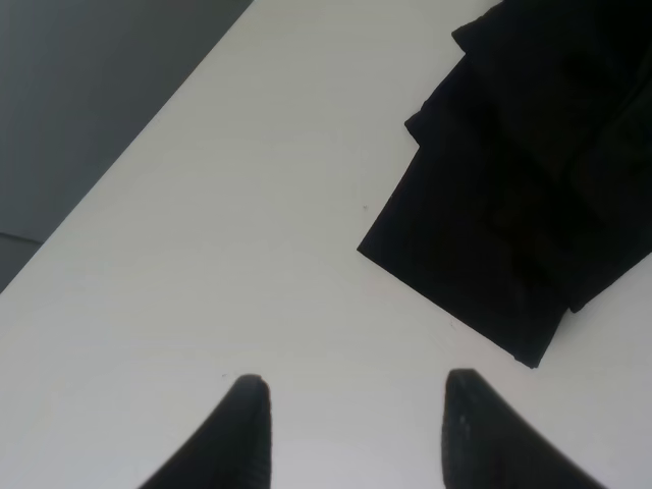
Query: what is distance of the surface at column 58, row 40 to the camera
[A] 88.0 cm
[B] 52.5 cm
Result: B
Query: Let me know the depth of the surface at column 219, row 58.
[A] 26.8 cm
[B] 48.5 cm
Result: B
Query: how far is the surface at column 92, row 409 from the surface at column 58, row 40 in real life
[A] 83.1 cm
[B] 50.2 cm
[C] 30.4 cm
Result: C
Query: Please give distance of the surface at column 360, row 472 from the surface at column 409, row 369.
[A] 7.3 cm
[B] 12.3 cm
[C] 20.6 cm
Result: A
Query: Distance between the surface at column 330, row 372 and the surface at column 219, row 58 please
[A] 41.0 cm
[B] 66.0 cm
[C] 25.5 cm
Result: C
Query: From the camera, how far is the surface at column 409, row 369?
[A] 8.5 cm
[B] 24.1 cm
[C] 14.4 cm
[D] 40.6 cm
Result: D
